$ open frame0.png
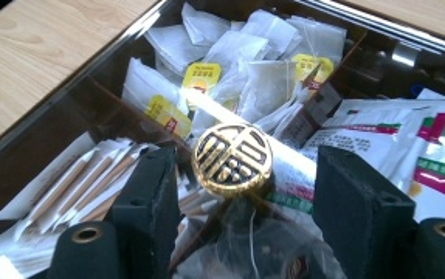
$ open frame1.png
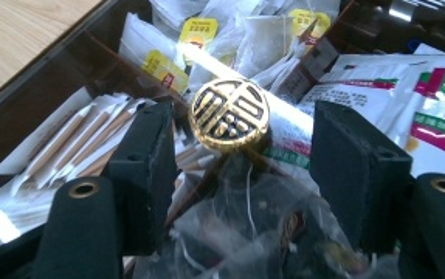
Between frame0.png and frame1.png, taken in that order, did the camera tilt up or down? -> Down
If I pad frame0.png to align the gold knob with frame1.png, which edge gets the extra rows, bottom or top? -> Bottom
